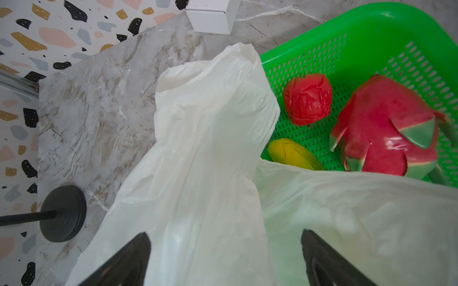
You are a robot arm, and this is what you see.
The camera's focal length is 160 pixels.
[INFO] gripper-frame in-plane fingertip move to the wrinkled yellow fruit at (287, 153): 0.09 metres to the right, then 0.02 metres down
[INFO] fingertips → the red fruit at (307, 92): 0.21 metres
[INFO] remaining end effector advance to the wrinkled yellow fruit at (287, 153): 0.15 metres
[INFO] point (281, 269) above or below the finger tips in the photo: below
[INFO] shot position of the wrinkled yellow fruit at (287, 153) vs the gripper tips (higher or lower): higher
